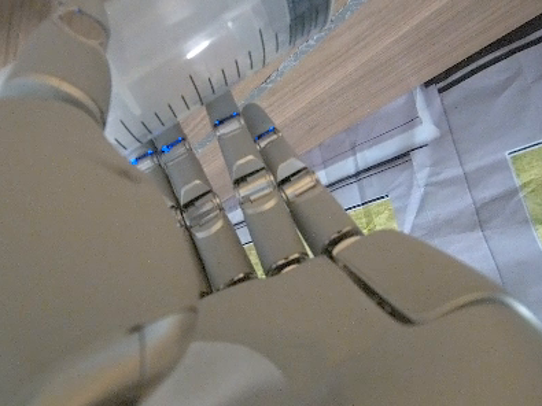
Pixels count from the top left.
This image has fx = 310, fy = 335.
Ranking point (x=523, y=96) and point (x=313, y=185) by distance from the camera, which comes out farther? point (x=523, y=96)
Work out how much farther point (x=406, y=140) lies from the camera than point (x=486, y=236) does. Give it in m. approximately 0.07m
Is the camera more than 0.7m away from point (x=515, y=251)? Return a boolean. false
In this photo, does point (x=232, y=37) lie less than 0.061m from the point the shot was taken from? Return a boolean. false
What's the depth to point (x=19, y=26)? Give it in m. approximately 0.18m
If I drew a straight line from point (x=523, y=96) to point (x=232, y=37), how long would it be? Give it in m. approximately 0.45m
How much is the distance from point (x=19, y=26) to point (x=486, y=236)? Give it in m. approximately 0.53m
